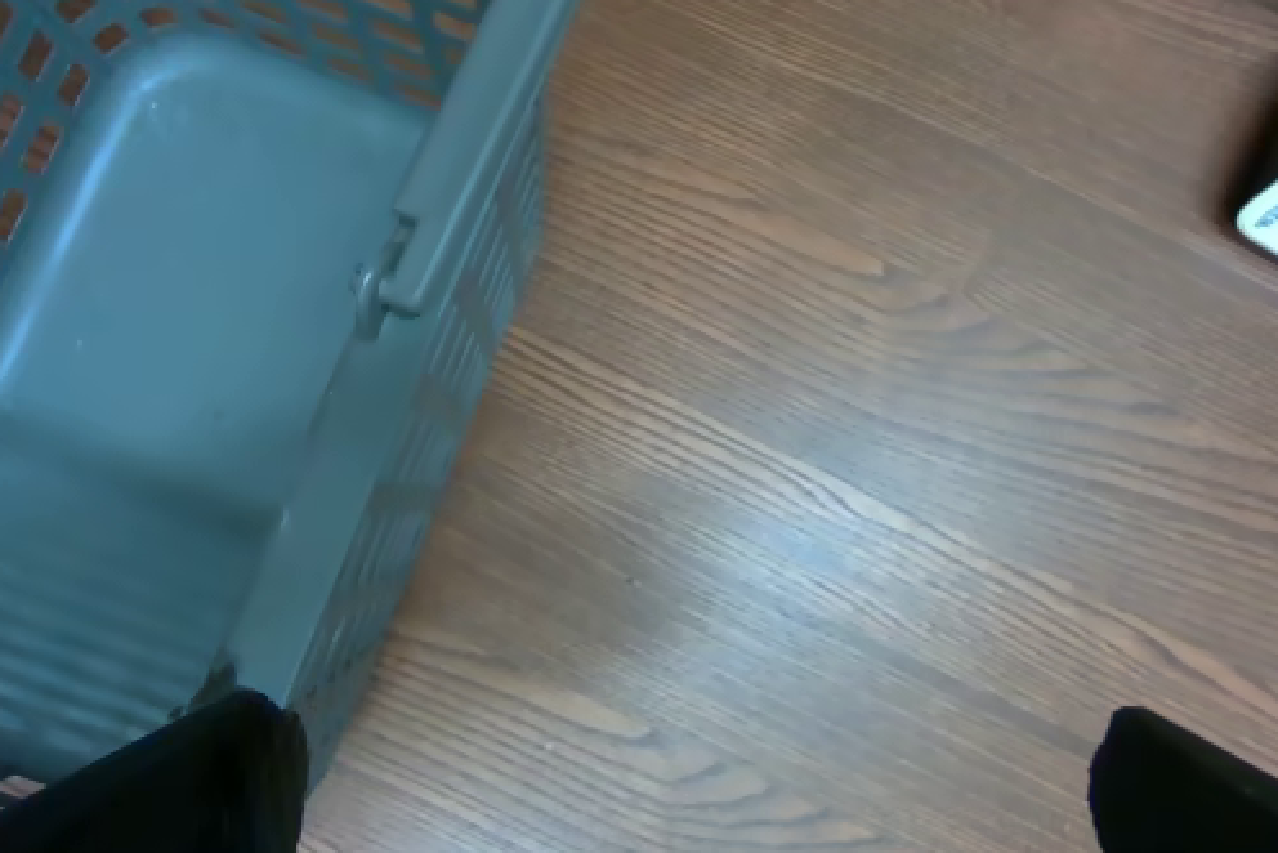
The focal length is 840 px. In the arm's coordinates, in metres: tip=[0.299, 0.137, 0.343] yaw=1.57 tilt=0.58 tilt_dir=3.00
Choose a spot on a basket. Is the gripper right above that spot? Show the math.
Basket: at (122, 369)
Where the gripper would land: (629, 589)
Offset right in the image ~ -0.262 m
Offset up in the image ~ 0.111 m
Image right, in the arm's axes = (cos(yaw), sin(yaw)) = (cos(1.57), sin(1.57)) = (0.001, 1.000)
Image up, in the arm's axes = (-sin(yaw), cos(yaw)) = (-1.000, 0.001)
Move = offset right * image right + offset up * image up = -0.262 * (0.001, 1.000) + 0.111 * (-1.000, 0.001) = (-0.111, -0.262) m
Target = tip + move = (0.299, 0.137) + (-0.111, -0.262) = (0.188, -0.125) m
Length of the move = sqrt((-0.111)**2 + (-0.262)**2) = 0.285 m
Lined up (within 0.02 m)? 0.285 >= 0.02, so no
